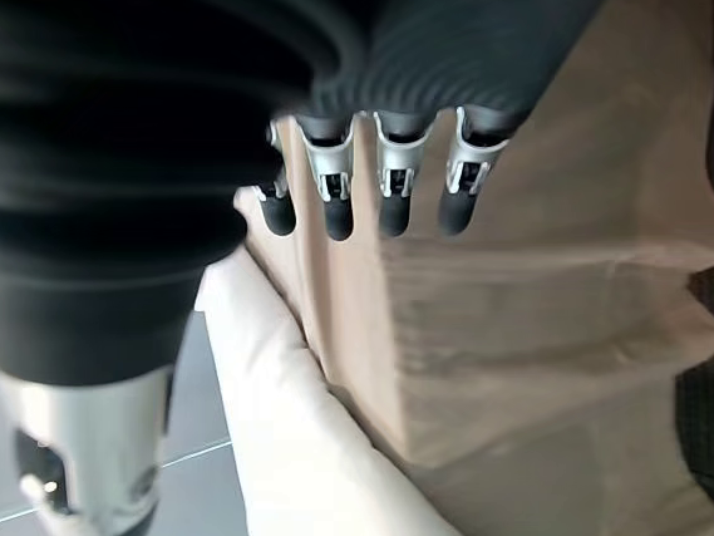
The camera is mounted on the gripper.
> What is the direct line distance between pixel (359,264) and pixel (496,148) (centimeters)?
18 cm
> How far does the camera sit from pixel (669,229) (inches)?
16 in
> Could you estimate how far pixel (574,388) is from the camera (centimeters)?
36 cm
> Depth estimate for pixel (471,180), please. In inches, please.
6 in
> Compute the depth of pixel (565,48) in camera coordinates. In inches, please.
3 in
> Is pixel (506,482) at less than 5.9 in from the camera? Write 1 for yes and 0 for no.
0
